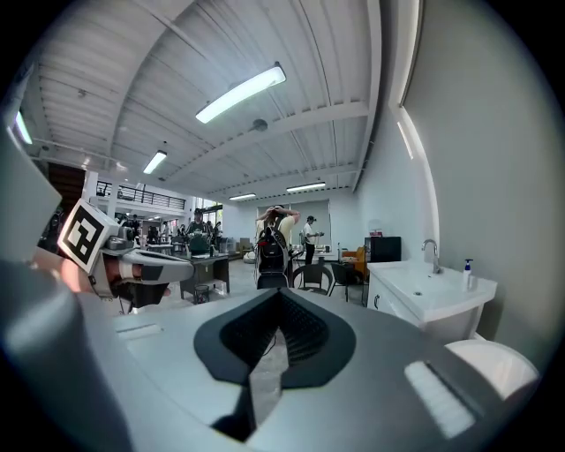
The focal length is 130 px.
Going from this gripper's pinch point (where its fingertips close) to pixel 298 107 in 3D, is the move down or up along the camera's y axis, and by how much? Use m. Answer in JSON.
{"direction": "up", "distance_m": 1.666}

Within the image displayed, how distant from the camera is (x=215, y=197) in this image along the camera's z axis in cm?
467.1

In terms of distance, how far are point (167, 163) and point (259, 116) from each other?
104.38 inches

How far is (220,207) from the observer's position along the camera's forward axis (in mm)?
5273

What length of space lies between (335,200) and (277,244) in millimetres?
4074

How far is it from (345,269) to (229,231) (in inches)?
198.81

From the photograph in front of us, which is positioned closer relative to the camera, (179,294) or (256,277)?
(256,277)

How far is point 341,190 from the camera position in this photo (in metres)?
4.519

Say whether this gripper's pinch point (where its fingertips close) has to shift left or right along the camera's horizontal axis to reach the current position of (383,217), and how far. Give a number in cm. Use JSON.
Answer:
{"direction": "right", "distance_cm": 175.1}

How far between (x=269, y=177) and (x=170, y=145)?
8.657ft

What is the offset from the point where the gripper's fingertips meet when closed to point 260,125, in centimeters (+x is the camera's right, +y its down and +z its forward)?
(-24.4, -127.1, 132.8)

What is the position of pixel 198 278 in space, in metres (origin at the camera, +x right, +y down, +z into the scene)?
(-1.295, 0.873, 1.789)

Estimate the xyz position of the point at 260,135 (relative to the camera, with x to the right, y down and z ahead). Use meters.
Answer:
(-0.316, -1.378, 1.857)

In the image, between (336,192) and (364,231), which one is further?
(336,192)

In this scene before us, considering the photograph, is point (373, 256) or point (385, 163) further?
point (385, 163)

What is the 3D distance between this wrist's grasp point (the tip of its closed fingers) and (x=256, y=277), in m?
1.252

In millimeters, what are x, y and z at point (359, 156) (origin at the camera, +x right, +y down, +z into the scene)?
(1810, -1522, 2598)

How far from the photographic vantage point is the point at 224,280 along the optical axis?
92.09 inches

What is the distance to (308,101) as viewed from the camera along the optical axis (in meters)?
1.389

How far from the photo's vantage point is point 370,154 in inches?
87.01

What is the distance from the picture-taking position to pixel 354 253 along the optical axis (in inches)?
146.23

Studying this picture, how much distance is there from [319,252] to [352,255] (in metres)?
1.387

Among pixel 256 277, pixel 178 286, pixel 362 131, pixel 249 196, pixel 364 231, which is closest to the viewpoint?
pixel 256 277

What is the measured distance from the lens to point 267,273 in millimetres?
1192

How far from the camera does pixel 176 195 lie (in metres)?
4.632

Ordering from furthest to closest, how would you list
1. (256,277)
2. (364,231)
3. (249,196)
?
(249,196)
(364,231)
(256,277)

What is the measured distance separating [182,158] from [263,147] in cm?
185.4
